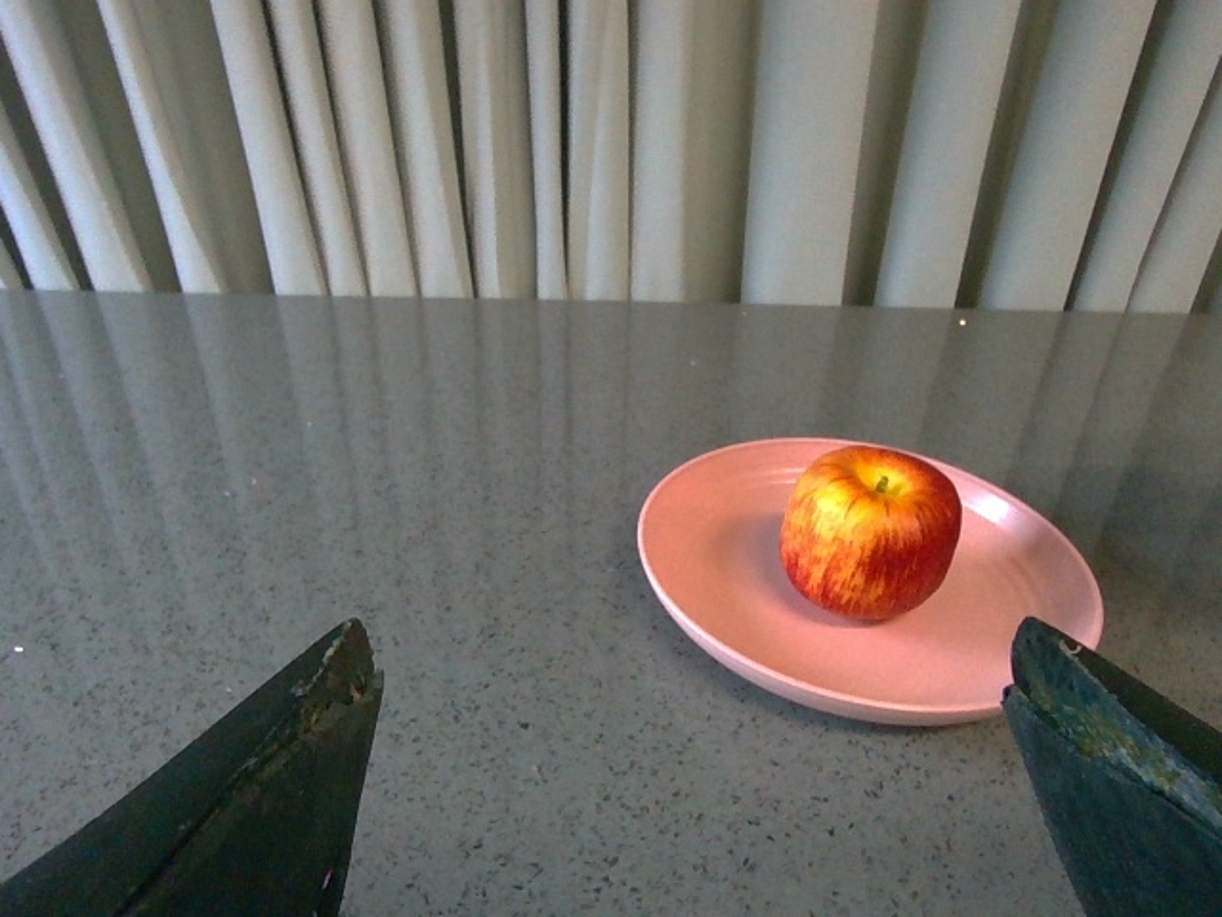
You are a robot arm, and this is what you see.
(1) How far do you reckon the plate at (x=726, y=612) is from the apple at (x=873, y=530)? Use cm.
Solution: 7.5 cm
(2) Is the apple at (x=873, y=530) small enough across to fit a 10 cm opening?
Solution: yes
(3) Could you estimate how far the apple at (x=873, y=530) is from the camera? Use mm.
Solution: 291 mm
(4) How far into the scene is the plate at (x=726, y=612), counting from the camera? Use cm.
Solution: 33.1 cm
